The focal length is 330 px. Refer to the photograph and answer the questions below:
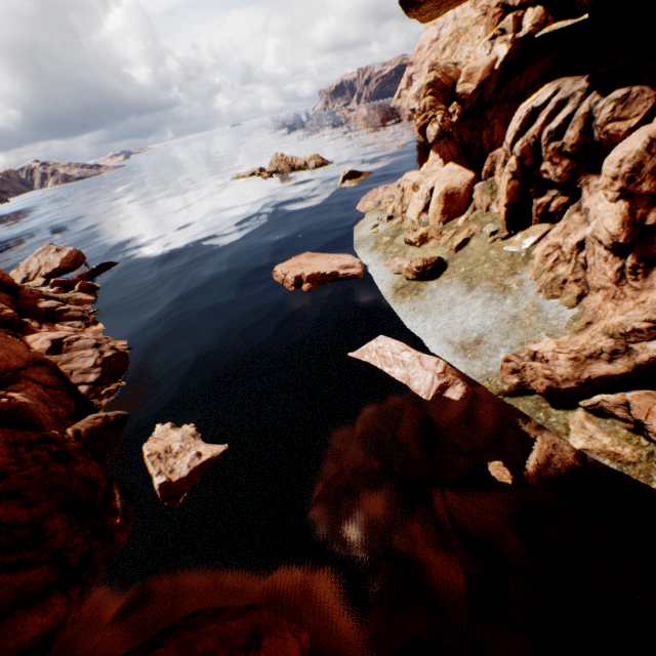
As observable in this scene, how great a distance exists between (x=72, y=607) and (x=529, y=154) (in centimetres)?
1693

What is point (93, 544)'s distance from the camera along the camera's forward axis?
804 centimetres

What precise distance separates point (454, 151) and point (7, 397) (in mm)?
21451

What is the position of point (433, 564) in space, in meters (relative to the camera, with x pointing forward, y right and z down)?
(6.40, 2.05, 4.61)

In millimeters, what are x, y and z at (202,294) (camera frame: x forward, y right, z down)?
(18828, -7208, -1912)

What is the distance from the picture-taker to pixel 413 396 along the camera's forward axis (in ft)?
32.2

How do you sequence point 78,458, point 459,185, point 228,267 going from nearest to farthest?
point 78,458, point 459,185, point 228,267

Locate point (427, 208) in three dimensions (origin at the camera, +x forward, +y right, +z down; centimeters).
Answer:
(1747, 532, -636)

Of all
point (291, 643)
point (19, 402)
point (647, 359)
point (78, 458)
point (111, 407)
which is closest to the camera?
point (291, 643)

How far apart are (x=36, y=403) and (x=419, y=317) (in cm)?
1311

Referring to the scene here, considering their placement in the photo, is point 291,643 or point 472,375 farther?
point 472,375

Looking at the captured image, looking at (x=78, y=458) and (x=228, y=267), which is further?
(x=228, y=267)

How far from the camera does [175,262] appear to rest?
24.4 metres

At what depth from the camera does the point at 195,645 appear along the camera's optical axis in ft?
18.5

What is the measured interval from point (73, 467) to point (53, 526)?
1.29 metres

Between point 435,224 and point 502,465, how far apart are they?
11.8 meters

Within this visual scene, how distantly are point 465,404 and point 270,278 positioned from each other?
12958mm

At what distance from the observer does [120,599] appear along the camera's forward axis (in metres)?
7.02

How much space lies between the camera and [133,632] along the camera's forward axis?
21.3ft

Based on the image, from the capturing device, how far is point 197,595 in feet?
22.3

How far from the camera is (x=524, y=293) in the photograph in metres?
10.3

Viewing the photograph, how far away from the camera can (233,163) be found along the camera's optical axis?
231 feet

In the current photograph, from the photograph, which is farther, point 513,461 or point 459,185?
point 459,185
